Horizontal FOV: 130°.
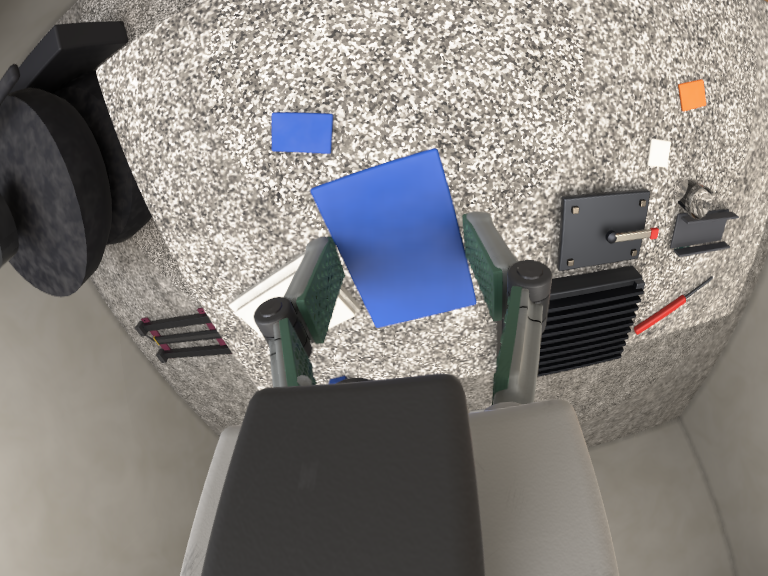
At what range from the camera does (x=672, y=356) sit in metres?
1.62

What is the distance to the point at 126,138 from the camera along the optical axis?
1.399 feet

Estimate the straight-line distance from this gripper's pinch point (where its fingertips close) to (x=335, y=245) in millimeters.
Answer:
33

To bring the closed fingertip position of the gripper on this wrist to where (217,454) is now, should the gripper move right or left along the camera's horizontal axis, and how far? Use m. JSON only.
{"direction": "left", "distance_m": 0.044}

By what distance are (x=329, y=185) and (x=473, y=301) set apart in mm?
98

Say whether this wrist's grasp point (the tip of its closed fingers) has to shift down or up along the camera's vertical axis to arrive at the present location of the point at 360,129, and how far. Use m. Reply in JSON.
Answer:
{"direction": "up", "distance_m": 0.207}

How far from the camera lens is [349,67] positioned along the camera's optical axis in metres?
0.39

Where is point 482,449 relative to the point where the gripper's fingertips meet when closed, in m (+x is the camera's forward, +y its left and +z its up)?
(-0.105, -0.009, -0.043)

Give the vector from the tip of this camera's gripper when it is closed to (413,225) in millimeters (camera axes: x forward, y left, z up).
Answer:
(-2, -6, 14)

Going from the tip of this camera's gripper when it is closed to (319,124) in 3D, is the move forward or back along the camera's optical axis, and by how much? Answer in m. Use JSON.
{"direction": "forward", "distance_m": 0.270}

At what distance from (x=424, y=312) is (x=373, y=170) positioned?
8.4cm

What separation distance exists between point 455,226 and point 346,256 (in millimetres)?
55

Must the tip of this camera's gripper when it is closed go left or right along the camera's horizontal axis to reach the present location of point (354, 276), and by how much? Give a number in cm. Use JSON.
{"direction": "left", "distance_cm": 2.3}

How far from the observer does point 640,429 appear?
2.21 metres

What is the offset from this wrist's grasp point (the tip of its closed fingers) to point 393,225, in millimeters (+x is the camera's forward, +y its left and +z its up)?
(-2, 3, 14)

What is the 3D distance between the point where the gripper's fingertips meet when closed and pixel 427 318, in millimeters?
499

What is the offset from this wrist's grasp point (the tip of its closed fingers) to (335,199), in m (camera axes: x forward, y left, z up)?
(-0.009, 0.030, 0.025)

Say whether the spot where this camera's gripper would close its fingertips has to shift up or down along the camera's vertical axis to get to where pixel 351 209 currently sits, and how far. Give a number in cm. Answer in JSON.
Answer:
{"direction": "up", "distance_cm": 2.1}

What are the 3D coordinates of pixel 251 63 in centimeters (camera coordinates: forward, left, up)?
(37.6, 18.5, 31.4)

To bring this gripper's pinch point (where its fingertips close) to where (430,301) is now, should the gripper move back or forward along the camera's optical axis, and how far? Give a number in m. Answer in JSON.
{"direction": "forward", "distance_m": 0.025}
